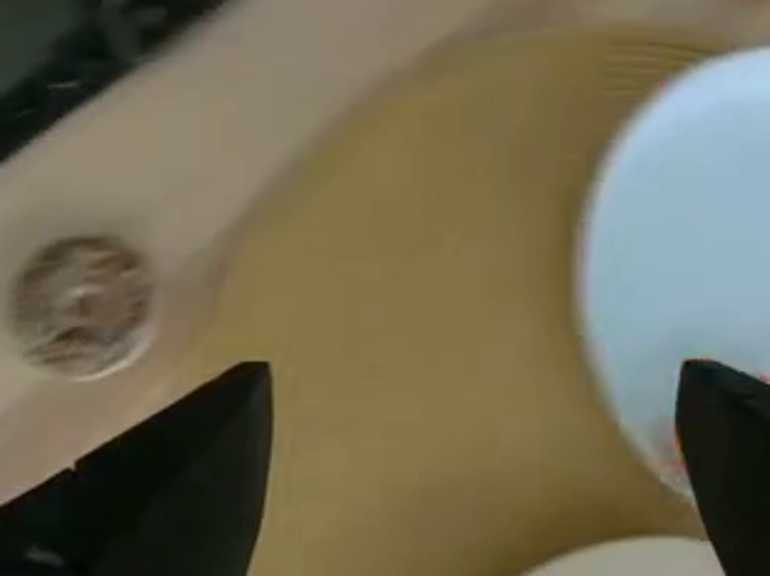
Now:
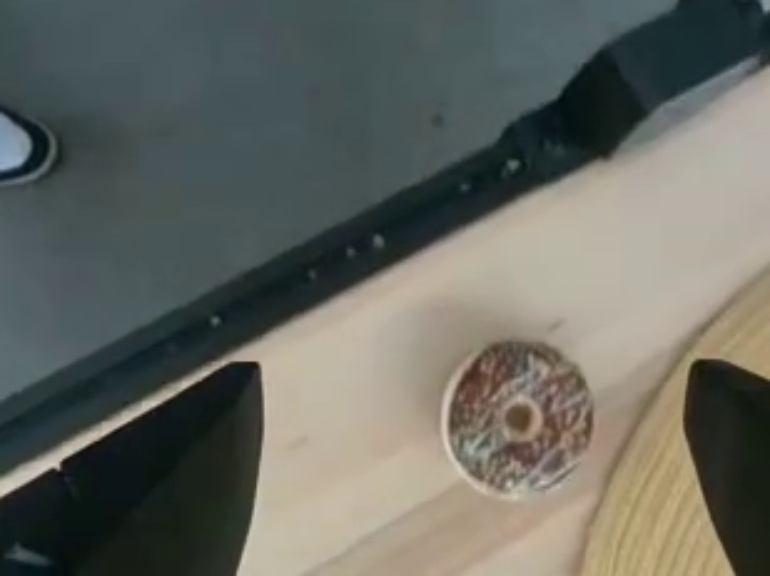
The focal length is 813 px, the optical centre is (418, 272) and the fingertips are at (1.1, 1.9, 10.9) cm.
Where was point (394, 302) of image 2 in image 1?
out of view
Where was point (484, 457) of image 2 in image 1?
[45, 344]
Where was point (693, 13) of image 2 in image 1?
out of view
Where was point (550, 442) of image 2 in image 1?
[107, 319]
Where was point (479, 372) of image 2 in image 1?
[32, 270]
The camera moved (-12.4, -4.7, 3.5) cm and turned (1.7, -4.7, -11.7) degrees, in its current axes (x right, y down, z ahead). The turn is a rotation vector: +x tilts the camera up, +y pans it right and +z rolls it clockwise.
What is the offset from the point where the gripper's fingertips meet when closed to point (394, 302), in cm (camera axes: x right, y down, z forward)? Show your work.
Match in image 1: out of view, so can't triangulate
Depth ~ 26.4 cm
Right of the camera = (x - centre x) * depth / focal length = (394 - 418) * 26.4 / 813 = -0.8 cm
Down from the camera = (y - centre y) * depth / focal length = (302 - 272) * 26.4 / 813 = 1.0 cm
From the fingertips = (right, down, depth) - fingertips = (-0.8, 1.0, 26.4) - (1.1, 1.9, 10.9) = (-1.9, -0.9, 15.5) cm
Between the fingers? no
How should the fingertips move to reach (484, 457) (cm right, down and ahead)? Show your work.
Match in image 1: (45, 344)
Lens distortion: small
Without the rotation = (45, 344) rotated by (-1.7, 4.7, 11.7) degrees = (113, 297)
Shift in x = 113 - 484 = -371 px
Pixels from centre = 113 - 418 = -305 px
Depth = (focal length * move right - pixels from centre * move ahead) / shift = (813 * (-12.4) - (-305) * 3.5) / (-371) = (-10081.2 - (-1067.5)) / (-371) = -9013.7 / (-371) = 24.3 cm
Right of the camera = (x - centre x) * depth / focal length = (484 - 418) * 24.3 / 813 = 2.0 cm
Down from the camera = (y - centre y) * depth / focal length = (457 - 272) * 24.3 / 813 = 5.5 cm
From the fingertips = (right, down, depth) - fingertips = (2.0, 5.5, 24.3) - (1.1, 1.9, 10.9) = (0.9, 3.6, 13.4) cm
Between the fingers? no
